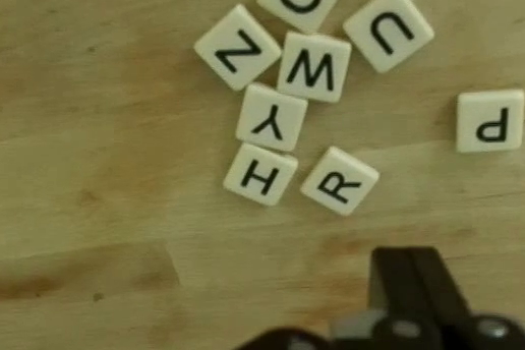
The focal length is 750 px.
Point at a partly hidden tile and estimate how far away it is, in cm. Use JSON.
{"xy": [389, 30], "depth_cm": 20.6}
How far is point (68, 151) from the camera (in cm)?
24.3
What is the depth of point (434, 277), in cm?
15.0
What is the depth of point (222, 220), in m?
0.25
